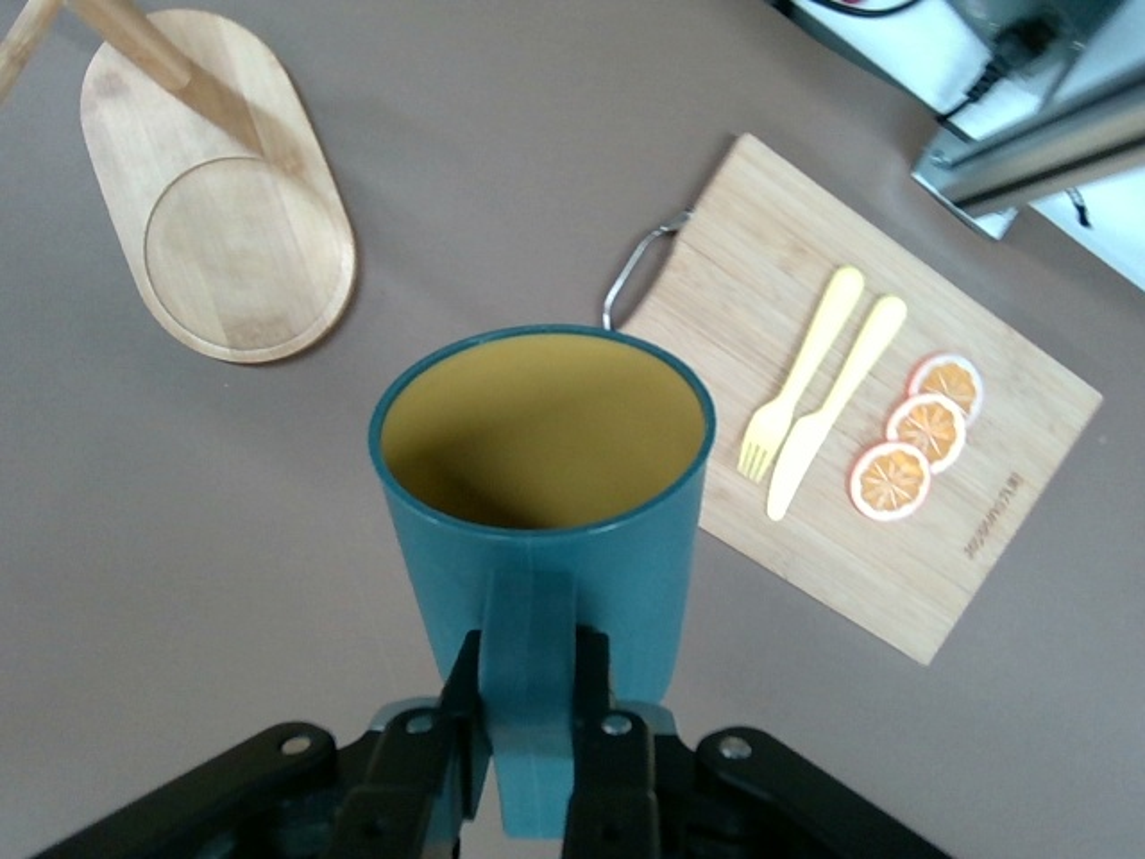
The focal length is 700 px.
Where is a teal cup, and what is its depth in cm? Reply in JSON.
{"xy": [539, 451], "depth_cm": 21.5}
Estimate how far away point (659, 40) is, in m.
0.46
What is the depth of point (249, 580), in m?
0.47
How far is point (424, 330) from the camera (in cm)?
46.4
